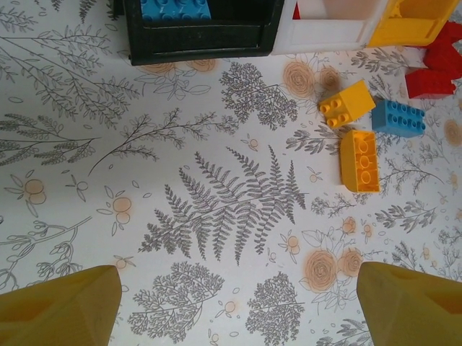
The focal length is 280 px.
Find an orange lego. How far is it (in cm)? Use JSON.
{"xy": [358, 151], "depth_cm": 28.8}
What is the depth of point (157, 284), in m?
0.21
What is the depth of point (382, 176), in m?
0.32
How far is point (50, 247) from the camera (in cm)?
19.0
